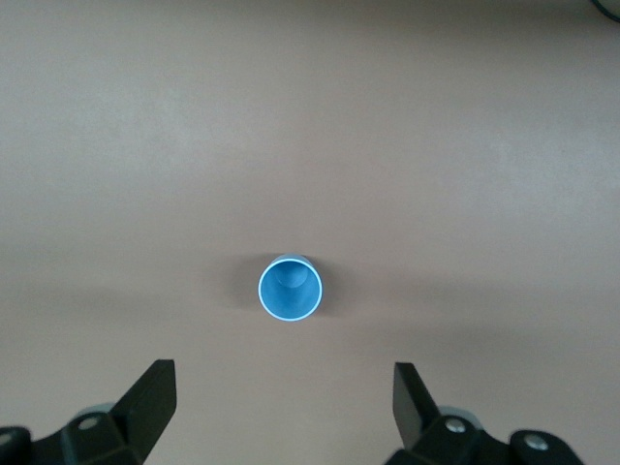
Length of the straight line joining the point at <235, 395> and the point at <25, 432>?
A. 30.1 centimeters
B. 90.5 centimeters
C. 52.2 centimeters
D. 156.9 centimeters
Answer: C
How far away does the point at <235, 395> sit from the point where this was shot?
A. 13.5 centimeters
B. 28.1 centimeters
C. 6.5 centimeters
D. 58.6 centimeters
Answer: D
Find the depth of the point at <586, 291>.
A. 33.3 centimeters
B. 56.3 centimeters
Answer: B
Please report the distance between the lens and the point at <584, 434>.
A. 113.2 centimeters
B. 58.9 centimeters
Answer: B
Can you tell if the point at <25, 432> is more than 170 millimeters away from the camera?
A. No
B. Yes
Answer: A
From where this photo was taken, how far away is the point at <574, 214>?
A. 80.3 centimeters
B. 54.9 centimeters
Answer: B
